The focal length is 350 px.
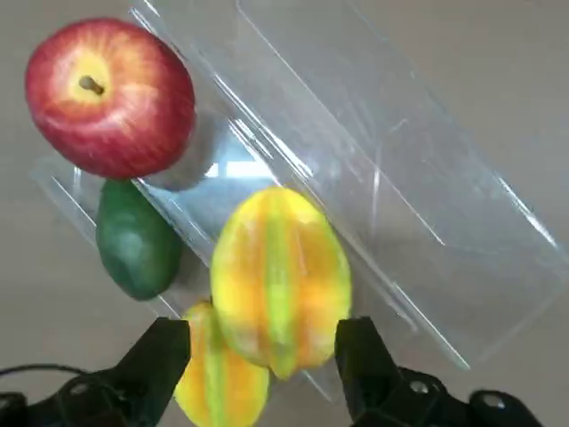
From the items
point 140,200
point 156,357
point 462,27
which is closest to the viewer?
point 156,357

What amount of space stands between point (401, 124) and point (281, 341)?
0.225m

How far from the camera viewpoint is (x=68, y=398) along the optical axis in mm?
86

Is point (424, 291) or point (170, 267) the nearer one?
point (170, 267)

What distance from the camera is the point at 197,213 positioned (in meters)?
0.316

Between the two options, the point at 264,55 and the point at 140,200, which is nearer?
the point at 140,200

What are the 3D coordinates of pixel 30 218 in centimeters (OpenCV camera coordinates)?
(-24.1, 0.1, 32.0)

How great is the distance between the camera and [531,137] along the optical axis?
0.307 metres

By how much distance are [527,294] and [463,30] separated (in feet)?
0.807

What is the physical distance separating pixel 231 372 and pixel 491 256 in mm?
249

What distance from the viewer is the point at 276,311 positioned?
169 millimetres

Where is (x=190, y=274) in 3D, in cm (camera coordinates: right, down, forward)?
(-9.0, 5.3, 32.0)

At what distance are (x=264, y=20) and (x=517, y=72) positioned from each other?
23.0 cm

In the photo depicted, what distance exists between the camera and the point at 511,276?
0.315 m

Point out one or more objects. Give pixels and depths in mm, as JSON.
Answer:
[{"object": "red apple", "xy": [110, 99], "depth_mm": 154}, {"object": "yellow star fruit", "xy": [280, 280], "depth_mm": 167}, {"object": "green fruit", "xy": [136, 241], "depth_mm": 235}, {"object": "display platform", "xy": [427, 213], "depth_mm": 313}]

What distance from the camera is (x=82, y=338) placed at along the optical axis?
1.069 ft

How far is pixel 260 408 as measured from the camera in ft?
0.817

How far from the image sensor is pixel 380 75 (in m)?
0.306
